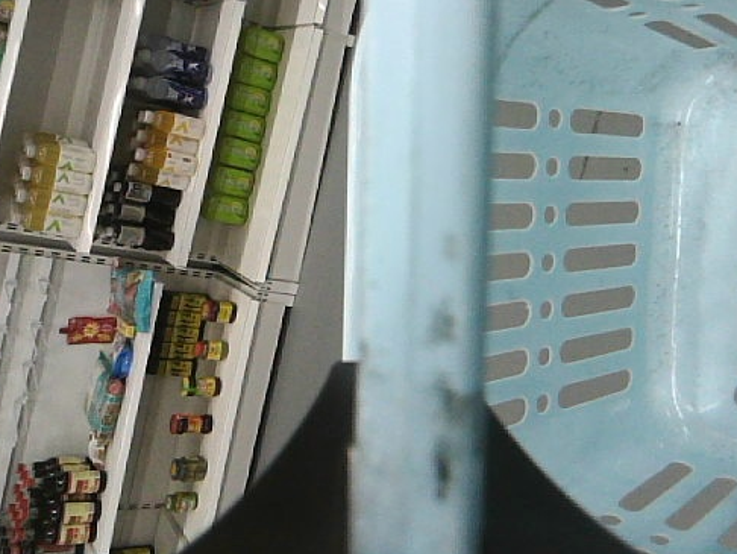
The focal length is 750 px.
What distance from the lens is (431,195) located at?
7.6 cm

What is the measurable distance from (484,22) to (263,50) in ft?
8.541

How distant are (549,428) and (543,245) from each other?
7.0 centimetres

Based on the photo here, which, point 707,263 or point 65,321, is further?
point 65,321

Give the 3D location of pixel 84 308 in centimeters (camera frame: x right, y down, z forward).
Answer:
(-96.9, 10.6, 263.7)

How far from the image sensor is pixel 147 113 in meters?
2.314

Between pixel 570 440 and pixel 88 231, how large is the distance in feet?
7.176

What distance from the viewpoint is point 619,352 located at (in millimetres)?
298

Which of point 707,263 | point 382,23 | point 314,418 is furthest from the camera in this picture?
point 707,263

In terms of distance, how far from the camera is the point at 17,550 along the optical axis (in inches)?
97.42

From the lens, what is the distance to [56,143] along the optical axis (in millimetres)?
2210

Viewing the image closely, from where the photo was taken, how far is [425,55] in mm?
75

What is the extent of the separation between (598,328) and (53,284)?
8.300 ft

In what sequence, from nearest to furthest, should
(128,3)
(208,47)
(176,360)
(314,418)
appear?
(314,418) < (128,3) < (208,47) < (176,360)

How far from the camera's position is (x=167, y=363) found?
2.732 m

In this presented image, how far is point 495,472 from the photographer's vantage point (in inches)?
3.41

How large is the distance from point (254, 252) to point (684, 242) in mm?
2330

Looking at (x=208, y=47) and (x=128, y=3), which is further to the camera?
(x=208, y=47)

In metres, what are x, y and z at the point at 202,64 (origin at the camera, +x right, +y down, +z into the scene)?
(-0.531, -0.681, 2.391)

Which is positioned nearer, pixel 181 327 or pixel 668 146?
pixel 668 146

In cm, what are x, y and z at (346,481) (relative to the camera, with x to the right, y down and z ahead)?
(-0.2, 2.2, 8.4)

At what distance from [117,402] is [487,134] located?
2580 millimetres

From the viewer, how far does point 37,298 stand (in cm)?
253.4
